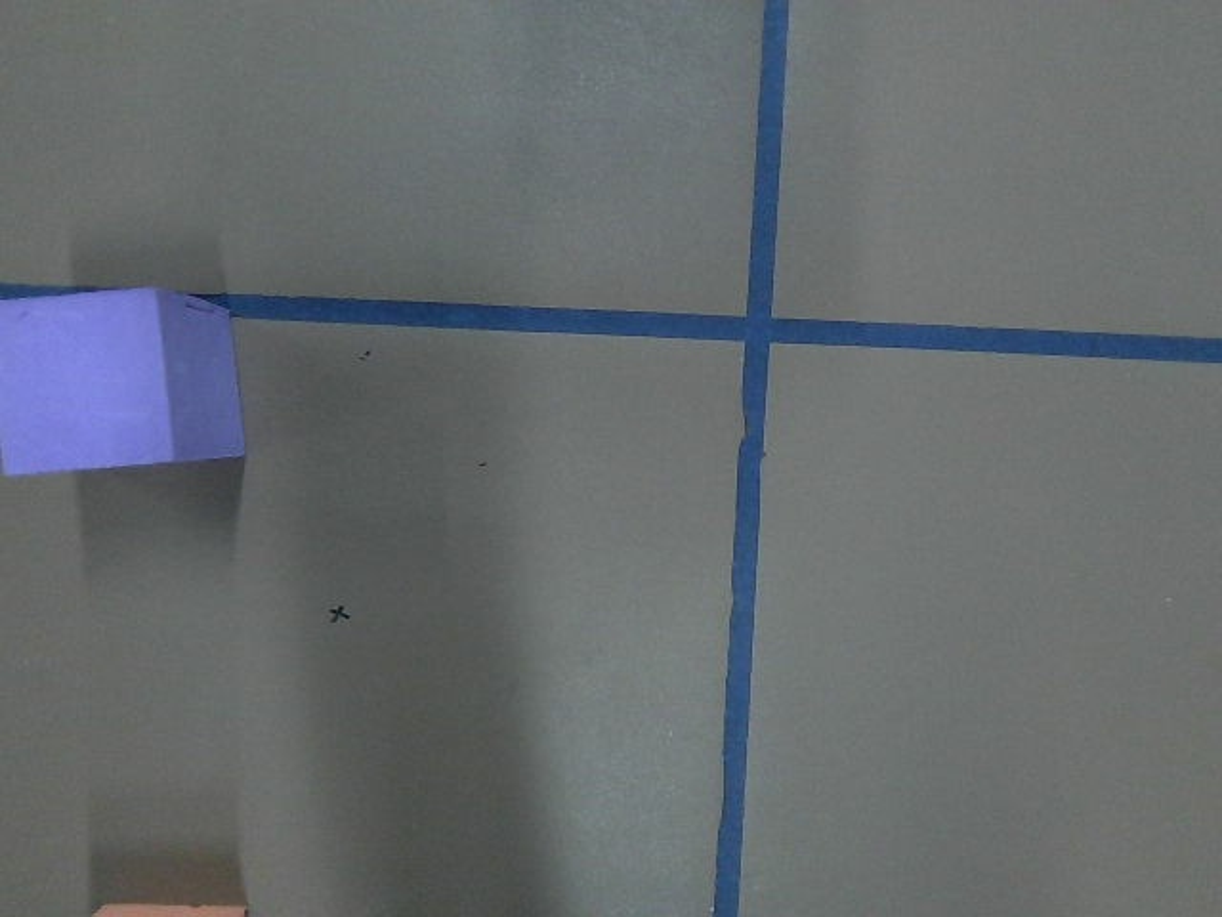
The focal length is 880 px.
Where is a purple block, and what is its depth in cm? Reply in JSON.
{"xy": [121, 379], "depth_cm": 30.1}
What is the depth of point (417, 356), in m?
0.362
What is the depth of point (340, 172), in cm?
35.8
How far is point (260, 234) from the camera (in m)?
0.359
